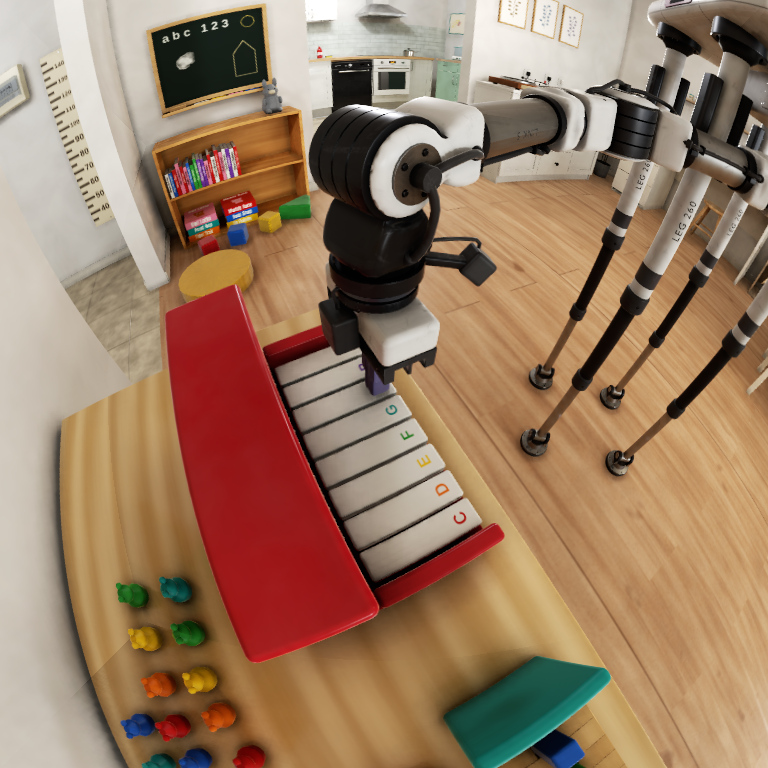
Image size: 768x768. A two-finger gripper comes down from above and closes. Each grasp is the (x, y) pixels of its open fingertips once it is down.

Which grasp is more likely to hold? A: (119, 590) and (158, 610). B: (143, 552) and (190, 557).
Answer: A

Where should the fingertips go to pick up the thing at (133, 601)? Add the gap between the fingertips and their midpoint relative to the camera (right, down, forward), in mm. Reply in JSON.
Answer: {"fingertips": [[125, 574], [153, 614]], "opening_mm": 57, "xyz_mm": [-258, 220, 259]}

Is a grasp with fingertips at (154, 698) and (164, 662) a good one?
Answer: Yes

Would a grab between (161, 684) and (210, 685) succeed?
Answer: No

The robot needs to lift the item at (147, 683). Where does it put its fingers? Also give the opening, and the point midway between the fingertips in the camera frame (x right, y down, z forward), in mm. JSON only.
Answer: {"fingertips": [[160, 703], [170, 665]], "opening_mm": 49, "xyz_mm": [-214, 295, 206]}

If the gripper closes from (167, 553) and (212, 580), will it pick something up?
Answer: No

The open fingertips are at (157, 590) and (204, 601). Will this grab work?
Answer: Yes

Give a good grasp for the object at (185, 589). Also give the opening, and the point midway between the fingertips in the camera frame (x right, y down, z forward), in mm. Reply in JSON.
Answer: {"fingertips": [[156, 579], [206, 602]], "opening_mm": 64, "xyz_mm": [-204, 208, 269]}

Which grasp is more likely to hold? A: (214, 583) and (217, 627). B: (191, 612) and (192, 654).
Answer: B

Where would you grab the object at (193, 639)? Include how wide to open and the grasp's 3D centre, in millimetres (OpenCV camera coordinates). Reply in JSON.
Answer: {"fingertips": [[170, 643], [217, 619]], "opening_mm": 64, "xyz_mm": [-184, 241, 246]}

